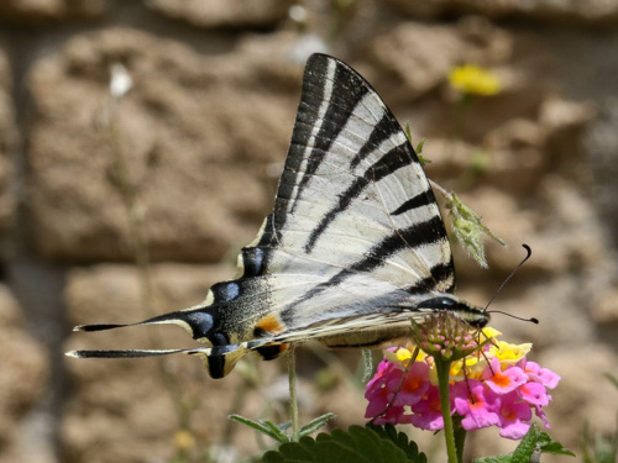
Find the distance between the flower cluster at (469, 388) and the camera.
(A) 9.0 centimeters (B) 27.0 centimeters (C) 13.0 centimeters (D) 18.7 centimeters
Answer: (D) 18.7 centimeters
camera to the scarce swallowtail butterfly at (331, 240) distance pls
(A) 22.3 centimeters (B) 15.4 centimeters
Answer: (A) 22.3 centimeters
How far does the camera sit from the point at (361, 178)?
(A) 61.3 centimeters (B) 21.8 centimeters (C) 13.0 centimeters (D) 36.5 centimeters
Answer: (B) 21.8 centimeters
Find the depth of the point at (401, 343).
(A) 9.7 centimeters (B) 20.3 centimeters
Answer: (B) 20.3 centimeters
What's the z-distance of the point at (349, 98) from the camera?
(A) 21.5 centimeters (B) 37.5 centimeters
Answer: (A) 21.5 centimeters
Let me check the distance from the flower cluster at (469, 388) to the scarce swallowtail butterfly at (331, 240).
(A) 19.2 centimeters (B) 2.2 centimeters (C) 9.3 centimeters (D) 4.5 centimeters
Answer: (D) 4.5 centimeters
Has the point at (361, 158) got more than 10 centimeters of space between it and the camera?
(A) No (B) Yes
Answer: (B) Yes
